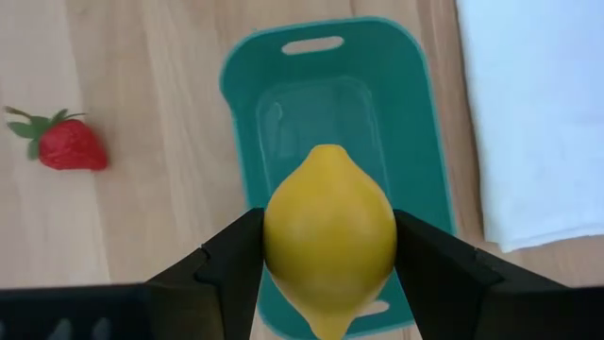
(1) If the strawberry @ (66, 146) is towed to the right on screen, is it being pulled toward the smooth yellow lemon-shaped toy fruit @ (330, 226)?
Solution: Yes
(2) Suppose the shallow teal plastic tupperware @ (343, 94) is centered in the frame; which way should the camera turn to center the strawberry @ (66, 146) instead, left or right?
Solution: Left
